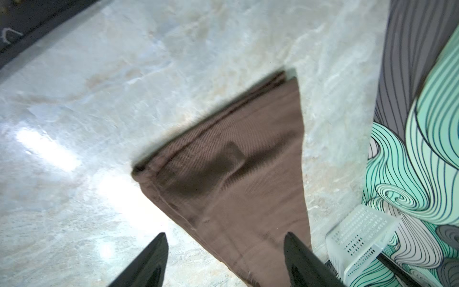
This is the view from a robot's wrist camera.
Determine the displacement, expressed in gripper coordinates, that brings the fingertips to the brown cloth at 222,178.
Left by 0.3 cm, down by 3.7 cm, forward by 10.4 cm
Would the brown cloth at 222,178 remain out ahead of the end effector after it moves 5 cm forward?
Yes
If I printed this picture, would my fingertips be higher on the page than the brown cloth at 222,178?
No
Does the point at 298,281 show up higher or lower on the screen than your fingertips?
Lower
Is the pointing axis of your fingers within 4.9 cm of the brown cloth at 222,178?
Yes
